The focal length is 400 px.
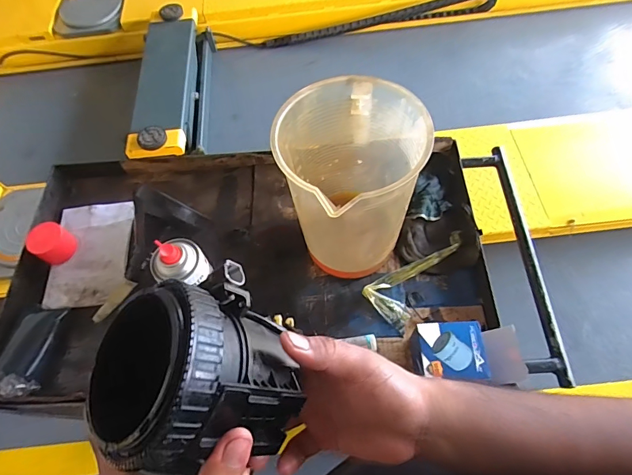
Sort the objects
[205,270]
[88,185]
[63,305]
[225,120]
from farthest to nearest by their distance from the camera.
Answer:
[225,120], [88,185], [63,305], [205,270]

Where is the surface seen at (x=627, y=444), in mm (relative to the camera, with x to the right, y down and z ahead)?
(227, 151, 291)

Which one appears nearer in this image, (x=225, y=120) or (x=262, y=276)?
(x=262, y=276)

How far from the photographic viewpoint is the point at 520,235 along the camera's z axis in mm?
709

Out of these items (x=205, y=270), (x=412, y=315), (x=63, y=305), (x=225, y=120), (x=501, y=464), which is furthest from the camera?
(x=225, y=120)

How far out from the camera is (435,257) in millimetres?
687

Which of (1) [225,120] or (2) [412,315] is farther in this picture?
(1) [225,120]

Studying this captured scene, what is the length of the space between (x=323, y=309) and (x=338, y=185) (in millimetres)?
217

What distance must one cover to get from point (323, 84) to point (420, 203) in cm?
29.6

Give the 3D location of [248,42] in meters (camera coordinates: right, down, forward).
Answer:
(-0.418, -1.201, 2.464)

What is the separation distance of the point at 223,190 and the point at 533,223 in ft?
3.869

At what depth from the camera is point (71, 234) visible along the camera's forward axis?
2.565 ft

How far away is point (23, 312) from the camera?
2.305 feet

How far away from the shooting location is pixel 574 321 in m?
1.442

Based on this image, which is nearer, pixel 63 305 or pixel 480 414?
pixel 480 414

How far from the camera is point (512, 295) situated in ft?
2.314

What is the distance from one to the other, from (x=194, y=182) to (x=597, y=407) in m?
0.752

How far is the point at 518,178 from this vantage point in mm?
1578

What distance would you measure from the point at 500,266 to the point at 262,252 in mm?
437

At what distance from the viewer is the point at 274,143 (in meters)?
0.498

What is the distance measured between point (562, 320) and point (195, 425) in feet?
5.179

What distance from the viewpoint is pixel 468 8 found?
7.639 ft

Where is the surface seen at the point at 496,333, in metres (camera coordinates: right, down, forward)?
(0.271, 0.144, 0.598)
